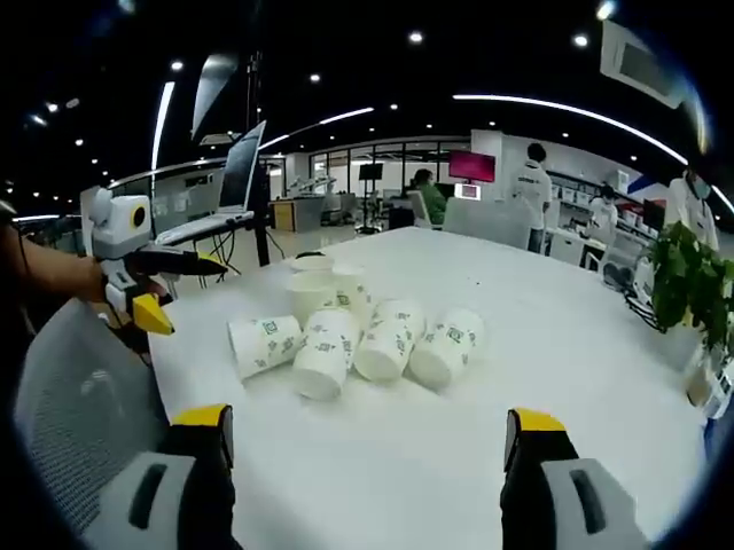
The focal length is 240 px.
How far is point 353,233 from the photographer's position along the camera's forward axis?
14.568ft

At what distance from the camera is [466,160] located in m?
2.44

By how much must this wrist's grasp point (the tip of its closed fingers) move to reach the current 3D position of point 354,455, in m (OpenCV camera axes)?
(-0.022, 0.085, 0.048)

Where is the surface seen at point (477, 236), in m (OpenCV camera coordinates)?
(0.510, -0.264, 1.021)

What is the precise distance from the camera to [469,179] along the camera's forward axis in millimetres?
2527

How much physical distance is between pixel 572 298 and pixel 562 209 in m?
4.41

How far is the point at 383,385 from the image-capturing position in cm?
25.7

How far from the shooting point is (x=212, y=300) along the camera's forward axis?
44.4 centimetres

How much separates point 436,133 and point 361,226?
2.82 metres

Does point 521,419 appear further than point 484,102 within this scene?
No

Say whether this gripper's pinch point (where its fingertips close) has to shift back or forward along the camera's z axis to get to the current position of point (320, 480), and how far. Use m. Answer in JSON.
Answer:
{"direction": "forward", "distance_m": 0.023}

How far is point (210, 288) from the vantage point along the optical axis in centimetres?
51.0

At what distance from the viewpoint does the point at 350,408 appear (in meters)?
0.23

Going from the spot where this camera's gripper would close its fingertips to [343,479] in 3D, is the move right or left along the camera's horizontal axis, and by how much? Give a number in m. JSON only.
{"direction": "left", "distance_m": 0.031}

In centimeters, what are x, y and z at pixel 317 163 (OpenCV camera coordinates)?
(-121.5, -314.6, 516.1)

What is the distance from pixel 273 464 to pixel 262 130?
659mm

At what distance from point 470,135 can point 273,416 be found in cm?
569.9

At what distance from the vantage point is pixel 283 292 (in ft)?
1.57

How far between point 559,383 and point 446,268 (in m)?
0.44

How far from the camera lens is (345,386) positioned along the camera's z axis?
0.26 metres

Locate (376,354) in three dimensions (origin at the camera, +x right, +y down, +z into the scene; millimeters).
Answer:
(9, 62, 239)

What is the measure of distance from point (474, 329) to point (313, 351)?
0.581 feet

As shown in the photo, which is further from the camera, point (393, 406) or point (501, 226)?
point (501, 226)

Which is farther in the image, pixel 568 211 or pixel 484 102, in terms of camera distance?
pixel 568 211

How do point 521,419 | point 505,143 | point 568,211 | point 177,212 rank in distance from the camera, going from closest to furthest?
1. point 521,419
2. point 568,211
3. point 505,143
4. point 177,212

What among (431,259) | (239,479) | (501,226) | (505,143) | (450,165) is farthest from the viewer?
(505,143)

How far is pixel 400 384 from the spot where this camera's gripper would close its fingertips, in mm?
142
